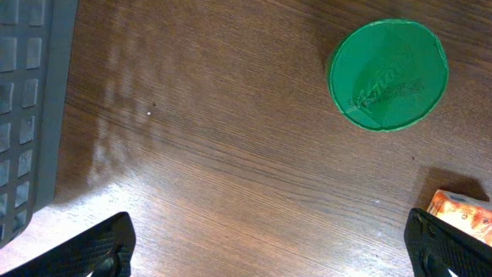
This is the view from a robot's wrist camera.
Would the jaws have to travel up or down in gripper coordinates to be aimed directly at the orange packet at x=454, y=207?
Go down.
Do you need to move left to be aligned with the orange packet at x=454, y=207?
No.
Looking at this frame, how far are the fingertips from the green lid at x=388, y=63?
I estimate 11.5cm.
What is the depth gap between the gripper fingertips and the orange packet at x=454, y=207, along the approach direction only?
Estimated 10.7cm.
